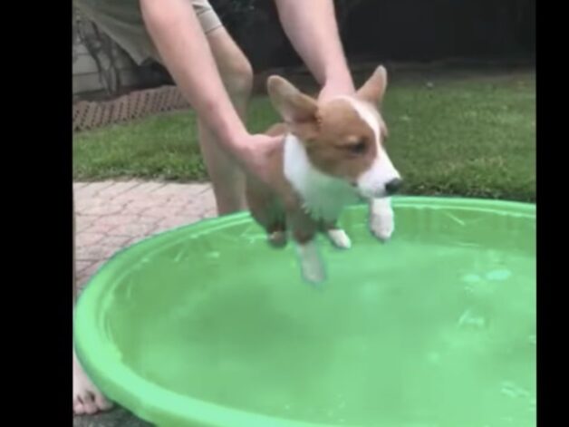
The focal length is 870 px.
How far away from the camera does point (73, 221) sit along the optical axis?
1535mm

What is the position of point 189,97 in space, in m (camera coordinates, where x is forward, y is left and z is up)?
(1.34, 0.15, 0.18)

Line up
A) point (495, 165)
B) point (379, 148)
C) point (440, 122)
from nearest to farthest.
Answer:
point (379, 148) → point (440, 122) → point (495, 165)

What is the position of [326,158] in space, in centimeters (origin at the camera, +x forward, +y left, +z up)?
(124, -6, 8)

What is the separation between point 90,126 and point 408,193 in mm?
1017

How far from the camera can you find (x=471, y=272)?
5.70ft

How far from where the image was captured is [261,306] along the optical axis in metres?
1.63

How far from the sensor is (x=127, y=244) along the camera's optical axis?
7.88 ft

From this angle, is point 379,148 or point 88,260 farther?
point 88,260

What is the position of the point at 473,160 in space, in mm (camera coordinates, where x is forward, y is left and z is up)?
(2110, -461, 130)

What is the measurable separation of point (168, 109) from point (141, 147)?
636mm

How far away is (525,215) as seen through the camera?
182 cm

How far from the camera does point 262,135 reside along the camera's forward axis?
1.33m

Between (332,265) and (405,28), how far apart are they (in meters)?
0.50

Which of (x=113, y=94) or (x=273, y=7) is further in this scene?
(x=113, y=94)

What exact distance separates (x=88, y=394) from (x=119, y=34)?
26.1 inches

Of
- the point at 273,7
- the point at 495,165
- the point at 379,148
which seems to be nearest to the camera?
the point at 379,148

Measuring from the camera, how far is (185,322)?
1.56 m

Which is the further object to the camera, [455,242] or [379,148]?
[455,242]

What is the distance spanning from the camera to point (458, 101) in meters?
1.72

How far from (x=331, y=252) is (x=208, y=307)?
258 millimetres

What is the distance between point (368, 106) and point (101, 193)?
57.5 inches

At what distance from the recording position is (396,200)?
188cm
